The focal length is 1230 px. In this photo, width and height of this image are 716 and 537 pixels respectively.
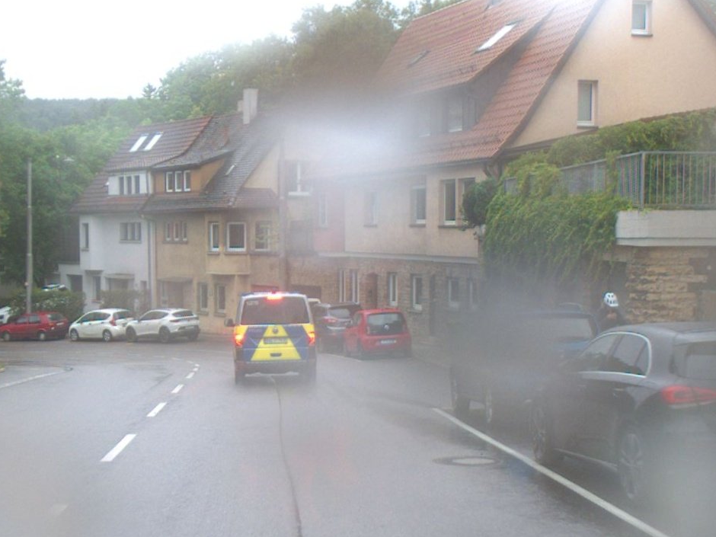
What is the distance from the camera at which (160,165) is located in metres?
64.2

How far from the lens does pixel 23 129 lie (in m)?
75.0

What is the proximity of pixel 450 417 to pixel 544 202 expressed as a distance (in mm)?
9845

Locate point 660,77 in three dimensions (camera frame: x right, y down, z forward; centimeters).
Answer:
(927, -561, 3936)

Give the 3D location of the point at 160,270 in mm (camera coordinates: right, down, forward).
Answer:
(-10433, 86, 64298)

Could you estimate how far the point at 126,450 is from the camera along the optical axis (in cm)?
1387

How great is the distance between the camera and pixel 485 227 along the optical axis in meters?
33.1

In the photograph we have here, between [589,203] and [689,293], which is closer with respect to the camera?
[689,293]

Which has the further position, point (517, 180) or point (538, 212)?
point (517, 180)

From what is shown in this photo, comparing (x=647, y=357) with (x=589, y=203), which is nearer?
(x=647, y=357)

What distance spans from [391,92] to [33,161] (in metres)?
34.9

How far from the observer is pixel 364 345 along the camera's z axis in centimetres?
3805

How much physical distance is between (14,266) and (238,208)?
920 inches

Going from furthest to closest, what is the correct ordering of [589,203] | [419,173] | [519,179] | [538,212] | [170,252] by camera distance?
[170,252]
[419,173]
[519,179]
[538,212]
[589,203]

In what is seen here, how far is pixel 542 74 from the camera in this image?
3828cm

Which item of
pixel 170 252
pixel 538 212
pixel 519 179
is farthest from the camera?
pixel 170 252

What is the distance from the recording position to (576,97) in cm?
3831

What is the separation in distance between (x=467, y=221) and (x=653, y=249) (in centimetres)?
1623

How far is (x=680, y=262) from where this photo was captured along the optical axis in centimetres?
2165

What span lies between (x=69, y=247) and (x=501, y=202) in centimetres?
4642

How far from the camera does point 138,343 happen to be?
57650 mm

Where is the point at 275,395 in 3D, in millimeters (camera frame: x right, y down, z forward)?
(-1569, 2302, 23199)

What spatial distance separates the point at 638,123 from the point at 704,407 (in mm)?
25581
